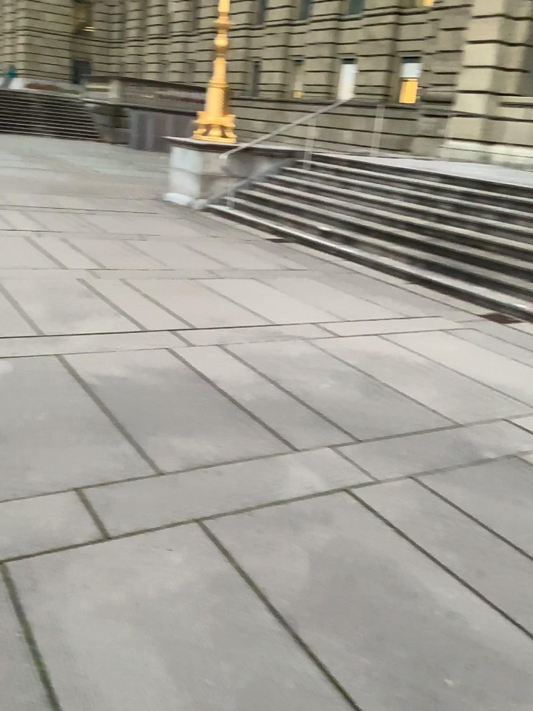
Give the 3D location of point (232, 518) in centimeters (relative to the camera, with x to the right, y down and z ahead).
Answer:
(-14, 66, 281)

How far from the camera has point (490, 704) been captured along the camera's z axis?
2.00 metres

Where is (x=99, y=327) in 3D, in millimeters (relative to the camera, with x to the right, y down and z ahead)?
(-1180, -201, 4984)

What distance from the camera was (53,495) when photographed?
2834 millimetres

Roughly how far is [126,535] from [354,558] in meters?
0.86

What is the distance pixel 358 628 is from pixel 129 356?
2696 millimetres

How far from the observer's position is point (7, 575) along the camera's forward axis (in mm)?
2319

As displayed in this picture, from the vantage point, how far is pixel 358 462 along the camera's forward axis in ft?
11.3

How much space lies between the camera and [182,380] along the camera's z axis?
4.25 meters

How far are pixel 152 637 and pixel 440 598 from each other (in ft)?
3.34

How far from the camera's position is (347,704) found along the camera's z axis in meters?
1.94

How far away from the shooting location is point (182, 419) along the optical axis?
3.69 m

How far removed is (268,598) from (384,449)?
144cm

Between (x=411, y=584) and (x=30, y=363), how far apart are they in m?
2.68

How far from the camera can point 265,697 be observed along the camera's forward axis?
1.94 metres

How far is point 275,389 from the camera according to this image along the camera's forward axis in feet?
14.0

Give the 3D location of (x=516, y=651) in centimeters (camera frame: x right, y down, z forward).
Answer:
(80, 95, 223)

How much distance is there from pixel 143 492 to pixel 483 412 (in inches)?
89.9
